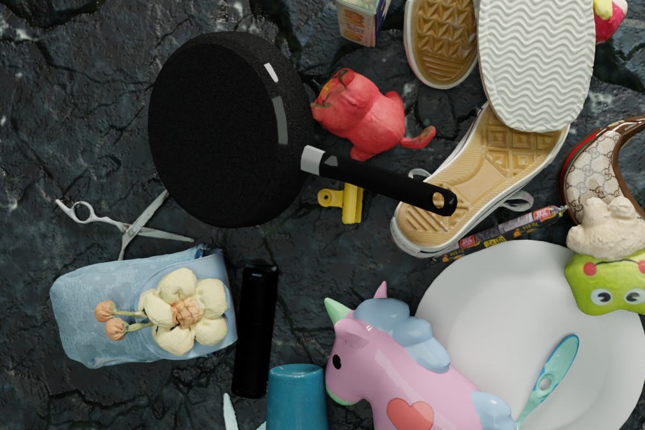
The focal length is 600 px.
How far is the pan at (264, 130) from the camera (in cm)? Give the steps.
Endpoints: (218, 32), (445, 216)
Physical size ≈ 28.3 cm
Apparent size = √((445 - 218)² + (216 - 32)²) = 292 px
Depth = focal length · physical size / apparent size = 600 · 28.3 / 292 = 58.2 cm
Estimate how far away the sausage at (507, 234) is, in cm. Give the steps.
Endpoints: (435, 259), (566, 208)
Physical size ≈ 14.5 cm
Apparent size = √((566 - 435)² + (259 - 208)²) = 141 px
Depth = focal length · physical size / apparent size = 600 · 14.5 / 141 = 61.7 cm
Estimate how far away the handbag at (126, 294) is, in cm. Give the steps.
Endpoints: (58, 327), (231, 295)
Physical size ≈ 18.6 cm
Apparent size = √((231 - 58)² + (327 - 295)²) = 176 px
Depth = focal length · physical size / apparent size = 600 · 18.6 / 176 = 63.4 cm
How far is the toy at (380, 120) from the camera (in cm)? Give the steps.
Endpoints: (338, 70), (422, 148)
Physical size ≈ 11.8 cm
Apparent size = √((422 - 338)² + (148 - 70)²) = 115 px
Depth = focal length · physical size / apparent size = 600 · 11.8 / 115 = 61.6 cm
